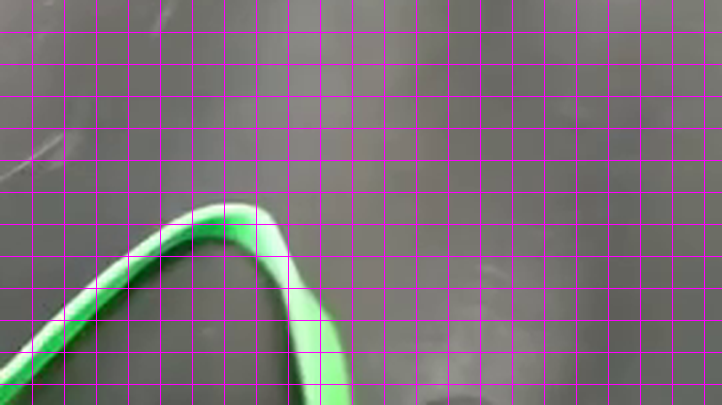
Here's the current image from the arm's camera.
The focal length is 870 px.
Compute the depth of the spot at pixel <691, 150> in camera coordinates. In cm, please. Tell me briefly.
The depth is 12.0 cm.
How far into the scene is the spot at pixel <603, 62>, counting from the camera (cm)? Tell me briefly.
Somewhere near 12.3 cm.
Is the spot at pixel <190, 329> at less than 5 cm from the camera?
No
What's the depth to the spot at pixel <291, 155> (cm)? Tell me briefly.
11.3 cm or so.
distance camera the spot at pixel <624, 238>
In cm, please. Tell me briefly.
About 11.4 cm.
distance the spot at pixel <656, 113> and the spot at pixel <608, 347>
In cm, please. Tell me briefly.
Just about 3.3 cm.
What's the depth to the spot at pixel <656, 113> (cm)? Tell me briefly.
Somewhere near 12.1 cm.
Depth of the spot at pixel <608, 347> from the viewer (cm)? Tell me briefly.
Roughly 10.9 cm from the viewpoint.
